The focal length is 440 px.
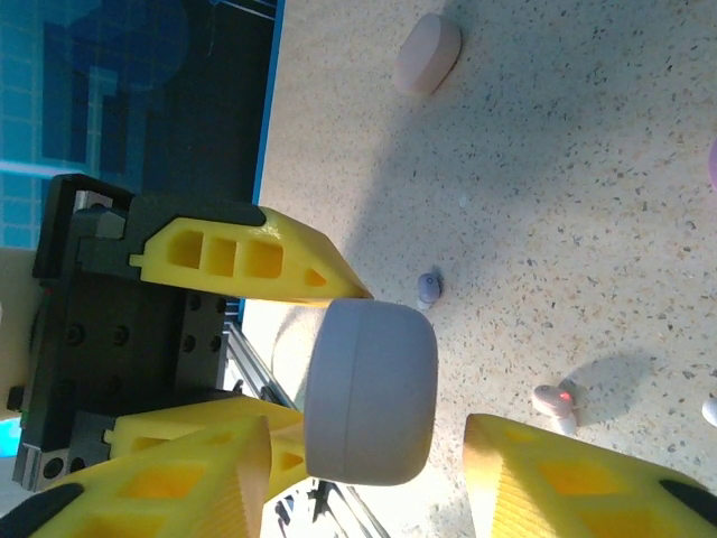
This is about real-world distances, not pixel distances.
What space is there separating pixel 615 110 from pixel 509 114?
7.0 cm

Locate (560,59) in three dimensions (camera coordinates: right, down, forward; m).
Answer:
(0.115, -0.123, 0.249)

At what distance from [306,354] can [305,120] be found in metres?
0.29

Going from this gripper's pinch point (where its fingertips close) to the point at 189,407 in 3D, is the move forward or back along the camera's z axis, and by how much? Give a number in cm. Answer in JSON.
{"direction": "forward", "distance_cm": 4.5}

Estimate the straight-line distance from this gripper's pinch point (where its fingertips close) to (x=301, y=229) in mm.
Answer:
61

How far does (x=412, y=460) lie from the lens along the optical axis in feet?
0.30

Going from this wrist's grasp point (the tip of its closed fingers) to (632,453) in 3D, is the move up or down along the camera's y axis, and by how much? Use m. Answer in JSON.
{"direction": "down", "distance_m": 0.051}

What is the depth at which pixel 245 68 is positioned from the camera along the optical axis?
0.70m

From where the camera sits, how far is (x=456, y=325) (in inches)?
12.25

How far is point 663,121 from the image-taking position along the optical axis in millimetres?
202

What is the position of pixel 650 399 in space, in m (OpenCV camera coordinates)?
(0.135, 0.058, 0.201)

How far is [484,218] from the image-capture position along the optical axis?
0.29m

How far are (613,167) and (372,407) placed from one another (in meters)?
0.20

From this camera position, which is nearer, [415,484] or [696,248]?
[696,248]

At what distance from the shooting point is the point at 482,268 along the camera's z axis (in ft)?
0.96

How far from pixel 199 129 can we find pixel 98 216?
62.9 centimetres

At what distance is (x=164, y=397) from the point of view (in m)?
0.15

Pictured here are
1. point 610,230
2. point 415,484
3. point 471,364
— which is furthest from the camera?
point 415,484

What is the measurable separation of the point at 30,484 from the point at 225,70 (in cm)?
69.0

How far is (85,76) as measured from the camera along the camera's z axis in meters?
0.60

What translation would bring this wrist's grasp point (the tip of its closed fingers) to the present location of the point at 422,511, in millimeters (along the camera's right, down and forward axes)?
(46, 147, 239)

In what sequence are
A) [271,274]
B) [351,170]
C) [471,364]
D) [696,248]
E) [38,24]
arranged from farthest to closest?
[38,24]
[351,170]
[471,364]
[696,248]
[271,274]

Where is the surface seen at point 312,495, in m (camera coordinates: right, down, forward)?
(-0.051, 0.237, 0.466)

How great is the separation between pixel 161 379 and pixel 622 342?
0.682ft

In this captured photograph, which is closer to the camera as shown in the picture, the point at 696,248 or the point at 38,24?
the point at 696,248

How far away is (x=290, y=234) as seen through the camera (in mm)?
121

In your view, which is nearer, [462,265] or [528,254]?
[528,254]
